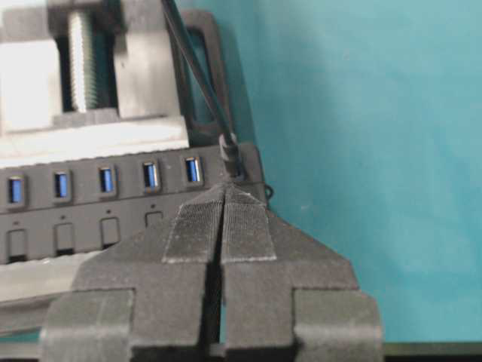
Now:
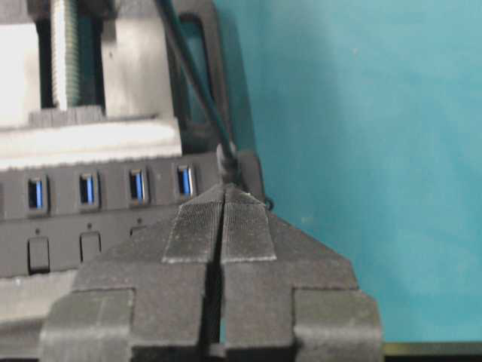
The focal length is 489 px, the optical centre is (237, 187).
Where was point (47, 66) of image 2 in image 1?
[65, 77]
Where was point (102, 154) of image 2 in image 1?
[118, 148]
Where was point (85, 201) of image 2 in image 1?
[104, 190]
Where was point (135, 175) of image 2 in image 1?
[147, 166]
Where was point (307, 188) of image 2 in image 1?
[305, 179]
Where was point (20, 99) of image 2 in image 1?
[43, 106]
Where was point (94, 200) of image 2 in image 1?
[112, 189]
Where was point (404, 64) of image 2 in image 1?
[391, 65]
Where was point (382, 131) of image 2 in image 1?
[372, 126]
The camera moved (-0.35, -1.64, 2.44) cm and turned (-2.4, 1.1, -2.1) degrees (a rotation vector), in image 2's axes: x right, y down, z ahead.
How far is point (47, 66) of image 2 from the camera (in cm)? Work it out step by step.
Match in image 1: (65, 77)
Lens distortion: small
Corrected for the turn = (65, 77) rotated by (2.4, -1.1, 2.1) degrees = (57, 48)
Parallax in y = 48 - 66 = -18 px
Pixels from centre = 48 - 187 = -139 px
Depth = (focal length * move down - pixels from centre * move ahead) / parallax = (489 * (-1.64) - (-139) * 2.44) / (-18) = (-801.96 - (-339.16)) / (-18) = -462.8 / (-18) = 25.7 cm
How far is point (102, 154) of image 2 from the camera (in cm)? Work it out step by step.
Match in image 1: (118, 148)
Lens distortion: small
Corrected for the turn = (118, 148) rotated by (2.4, -1.1, 2.1) degrees = (109, 123)
Parallax in y = 123 - 154 = -31 px
Pixels from centre = 123 - 187 = -64 px
Depth = (focal length * move down - pixels from centre * move ahead) / parallax = (489 * (-1.64) - (-64) * 2.44) / (-31) = (-801.96 - (-156.16)) / (-31) = -645.8 / (-31) = 20.8 cm
